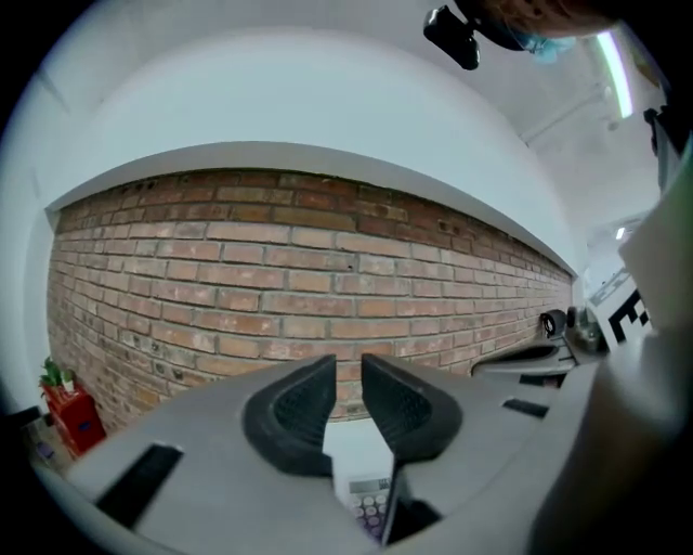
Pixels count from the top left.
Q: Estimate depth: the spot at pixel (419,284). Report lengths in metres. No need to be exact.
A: 0.47 m
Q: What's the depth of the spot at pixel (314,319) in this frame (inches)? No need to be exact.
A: 15 in
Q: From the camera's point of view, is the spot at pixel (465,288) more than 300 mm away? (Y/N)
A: Y
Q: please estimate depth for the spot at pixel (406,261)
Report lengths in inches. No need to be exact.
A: 19 in
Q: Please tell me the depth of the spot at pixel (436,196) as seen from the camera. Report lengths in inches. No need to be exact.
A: 18 in
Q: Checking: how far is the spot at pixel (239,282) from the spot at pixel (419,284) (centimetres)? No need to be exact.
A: 50 cm
